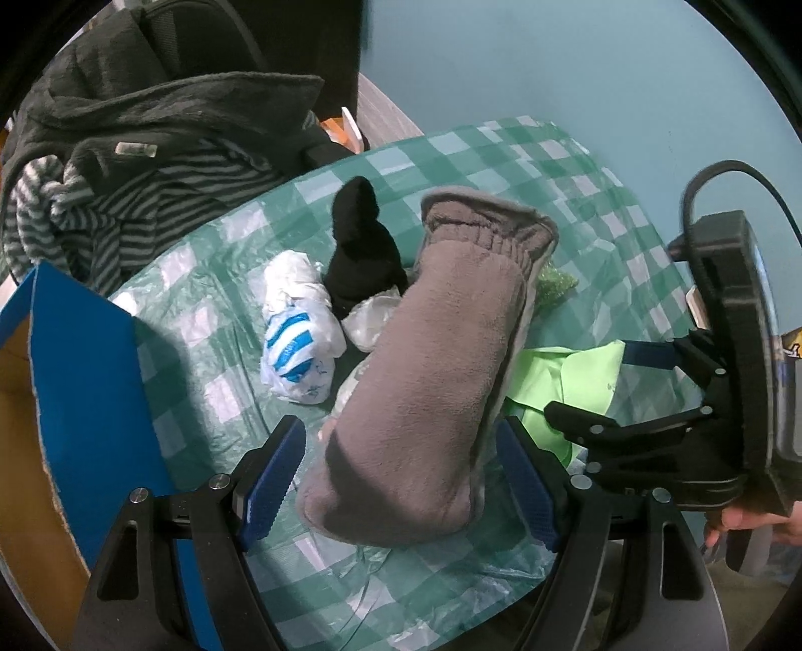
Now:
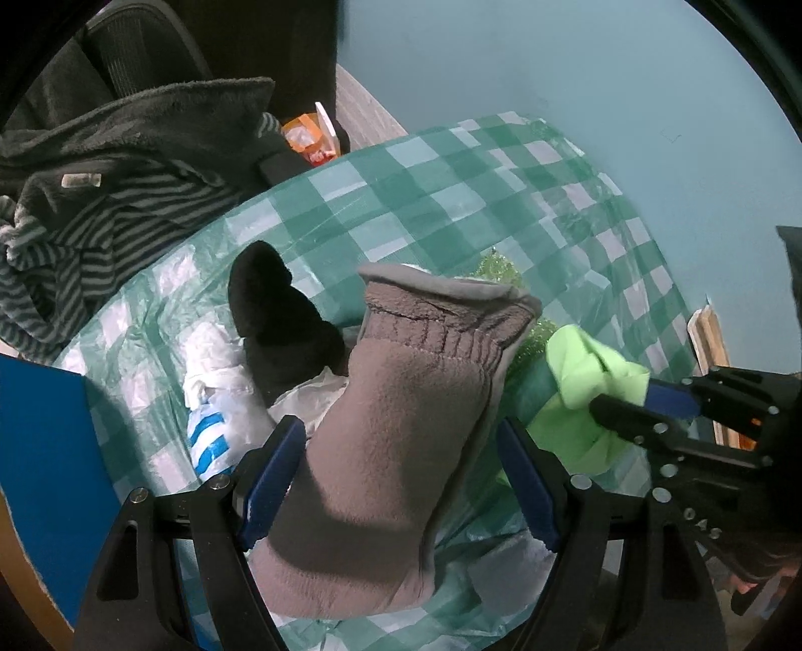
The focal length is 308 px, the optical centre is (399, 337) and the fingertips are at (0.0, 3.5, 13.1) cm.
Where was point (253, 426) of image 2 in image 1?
[334, 329]
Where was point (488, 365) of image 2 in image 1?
[524, 269]
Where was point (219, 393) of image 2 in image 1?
[304, 300]
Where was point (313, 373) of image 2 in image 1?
[385, 288]
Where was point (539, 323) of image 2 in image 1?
[558, 274]
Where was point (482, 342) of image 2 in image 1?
[518, 248]
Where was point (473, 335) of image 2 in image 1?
[511, 242]
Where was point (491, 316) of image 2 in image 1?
[523, 229]
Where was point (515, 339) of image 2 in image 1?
[541, 253]
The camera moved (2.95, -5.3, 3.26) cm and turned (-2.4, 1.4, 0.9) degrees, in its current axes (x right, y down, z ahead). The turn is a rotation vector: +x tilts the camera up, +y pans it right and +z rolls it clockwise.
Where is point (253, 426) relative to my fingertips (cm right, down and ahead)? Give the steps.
In image 1: (334, 329)
Lens distortion: too large to triangulate
Estimated depth: about 13.0 cm
Right of the camera: about -6.9 cm
Down from the camera: about 4.2 cm
Offset = (right, down, depth) - fingertips = (-6.9, 4.2, 13.0) - (0.0, 3.5, 13.1) = (-6.9, 0.7, -0.1) cm
Between the fingers? no
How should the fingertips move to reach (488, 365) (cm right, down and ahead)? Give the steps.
In image 1: (524, 269)
Lens distortion: too large to triangulate
Estimated depth: about 11.8 cm
Right of the camera = (x - centre x) * depth / focal length = (488 - 399) * 11.8 / 308 = 3.4 cm
Down from the camera = (y - centre y) * depth / focal length = (365 - 337) * 11.8 / 308 = 1.1 cm
Offset = (right, down, depth) - fingertips = (3.4, 1.1, 11.8) - (0.0, 3.5, 13.1) = (3.4, -2.4, -1.3) cm
Between the fingers? no
